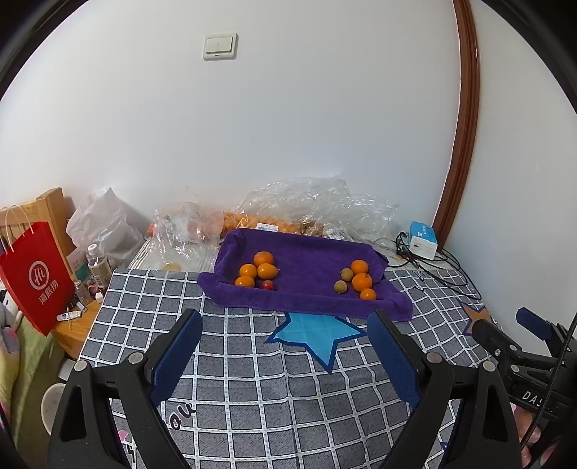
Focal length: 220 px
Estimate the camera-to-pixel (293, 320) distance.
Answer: About 35.9 cm.
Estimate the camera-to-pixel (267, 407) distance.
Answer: About 22.6 cm.
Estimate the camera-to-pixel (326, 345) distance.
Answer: About 32.3 cm.
